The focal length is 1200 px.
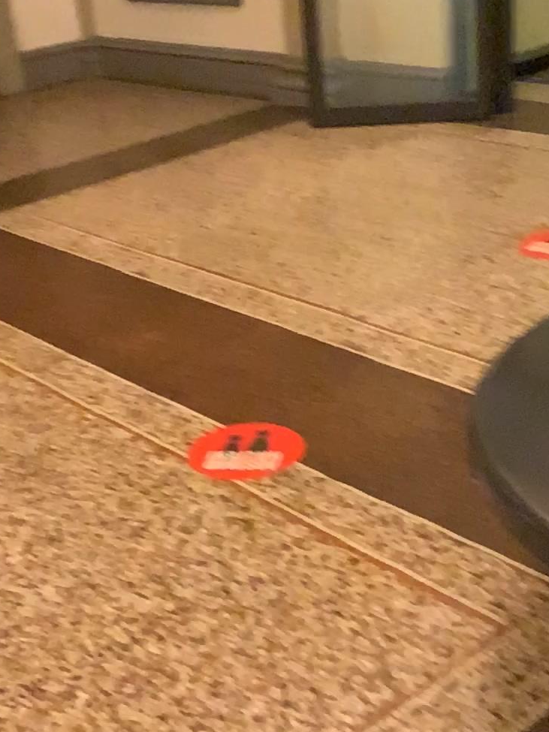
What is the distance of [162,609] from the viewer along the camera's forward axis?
2.43 m

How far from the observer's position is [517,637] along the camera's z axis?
223 cm

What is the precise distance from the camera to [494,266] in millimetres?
4050

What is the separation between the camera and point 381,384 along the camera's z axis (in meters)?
3.28

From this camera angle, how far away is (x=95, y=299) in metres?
4.14

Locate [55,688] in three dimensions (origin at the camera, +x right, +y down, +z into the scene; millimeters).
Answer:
(-408, 602, 2216)

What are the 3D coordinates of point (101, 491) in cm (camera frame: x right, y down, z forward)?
(-42, 31, 290)

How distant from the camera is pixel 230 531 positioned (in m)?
2.68

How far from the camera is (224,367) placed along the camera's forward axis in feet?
11.5

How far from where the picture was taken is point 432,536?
2.58 meters

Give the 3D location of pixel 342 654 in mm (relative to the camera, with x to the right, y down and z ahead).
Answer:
(128, 540, 2243)

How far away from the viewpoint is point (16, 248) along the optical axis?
4.78 metres
